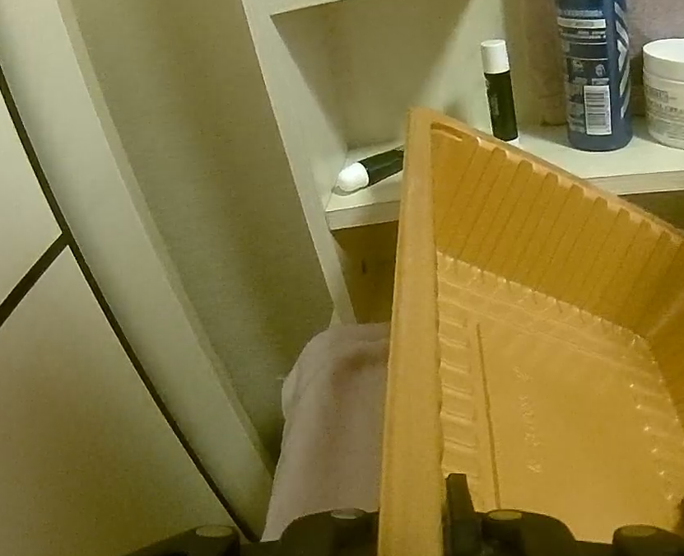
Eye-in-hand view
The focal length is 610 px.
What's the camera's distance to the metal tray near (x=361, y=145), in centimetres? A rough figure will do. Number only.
metal tray not found
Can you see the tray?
yes
